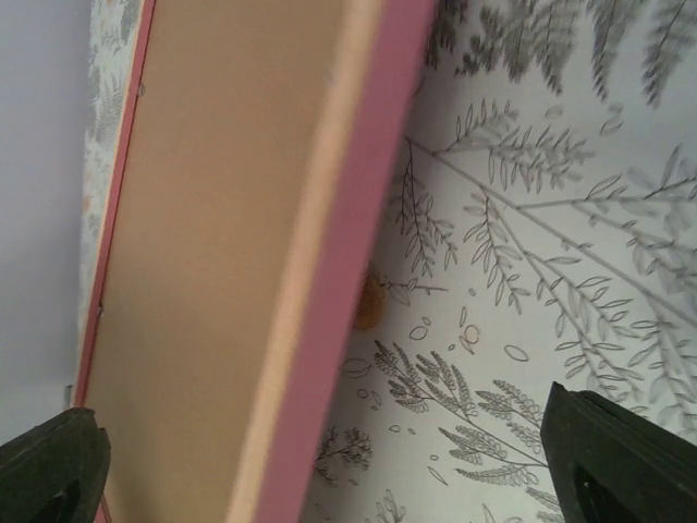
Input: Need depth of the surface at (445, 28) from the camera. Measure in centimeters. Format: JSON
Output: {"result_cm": 16.9}
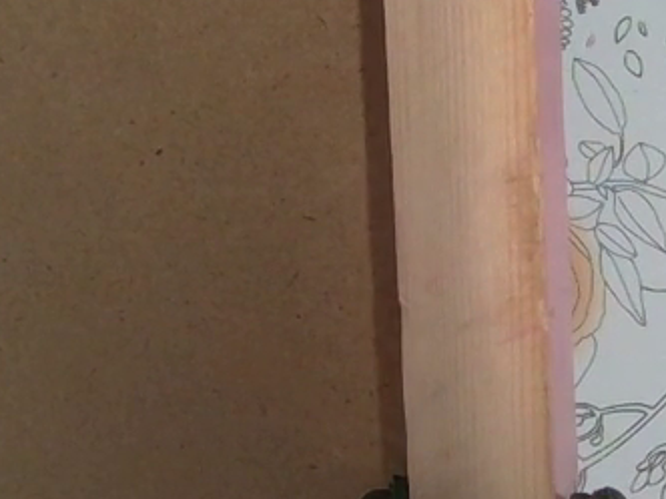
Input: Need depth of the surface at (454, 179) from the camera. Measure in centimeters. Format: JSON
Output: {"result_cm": 9.0}
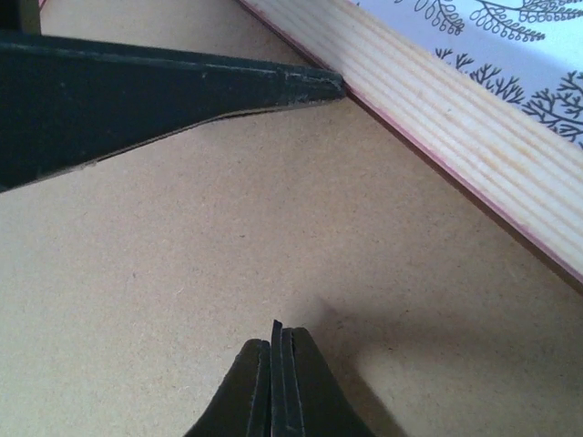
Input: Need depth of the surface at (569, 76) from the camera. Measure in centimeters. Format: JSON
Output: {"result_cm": 8.8}
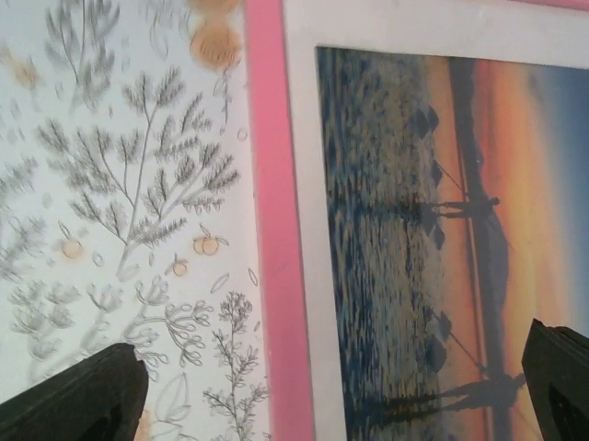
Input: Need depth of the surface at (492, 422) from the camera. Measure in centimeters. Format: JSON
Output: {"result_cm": 24.1}
